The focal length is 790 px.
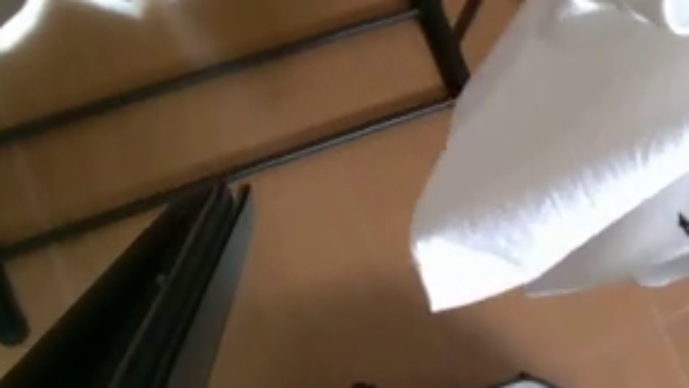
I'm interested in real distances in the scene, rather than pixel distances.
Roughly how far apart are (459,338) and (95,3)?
0.766m

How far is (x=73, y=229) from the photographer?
1.215 meters

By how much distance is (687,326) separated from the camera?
1.245 m

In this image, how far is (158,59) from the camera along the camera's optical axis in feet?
4.269

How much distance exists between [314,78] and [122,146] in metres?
0.308

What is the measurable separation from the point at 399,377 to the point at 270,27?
1.955ft

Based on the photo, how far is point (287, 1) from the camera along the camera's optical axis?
4.408ft

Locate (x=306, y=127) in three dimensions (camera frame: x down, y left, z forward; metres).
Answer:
(-0.104, 0.054, 1.286)

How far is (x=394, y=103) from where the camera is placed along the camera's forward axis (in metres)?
1.306

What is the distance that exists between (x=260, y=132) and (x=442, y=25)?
0.343 m

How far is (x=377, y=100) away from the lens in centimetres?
130.6

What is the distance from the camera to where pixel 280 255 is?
4.045ft

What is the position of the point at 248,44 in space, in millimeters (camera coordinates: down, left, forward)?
(-236, 146, 1318)

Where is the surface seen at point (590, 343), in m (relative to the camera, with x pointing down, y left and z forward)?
(0.242, -0.398, 1.228)

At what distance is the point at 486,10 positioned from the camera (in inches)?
53.14

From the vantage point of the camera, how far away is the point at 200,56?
4.289 feet
